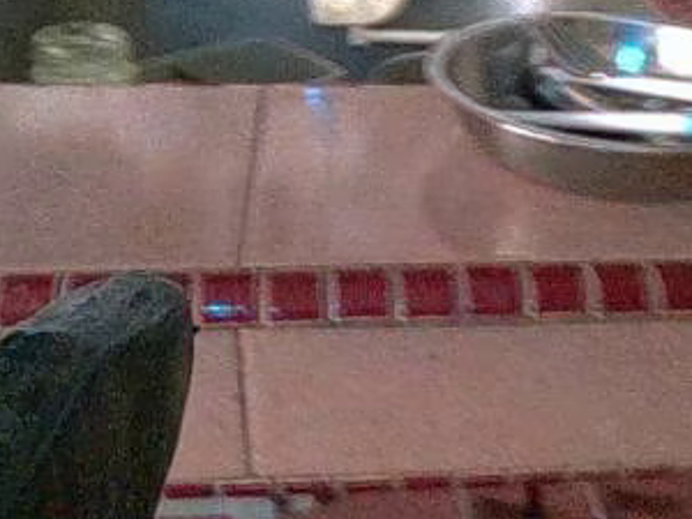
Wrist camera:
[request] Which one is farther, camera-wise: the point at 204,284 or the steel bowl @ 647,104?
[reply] the steel bowl @ 647,104
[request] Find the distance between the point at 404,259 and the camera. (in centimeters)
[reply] ~27.2 cm
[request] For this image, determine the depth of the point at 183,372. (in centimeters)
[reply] ~10.0 cm
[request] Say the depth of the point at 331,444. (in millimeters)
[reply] ~289 mm
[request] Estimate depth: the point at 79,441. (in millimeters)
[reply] ~72 mm
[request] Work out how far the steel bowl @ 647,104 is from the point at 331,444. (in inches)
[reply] ~6.5 in
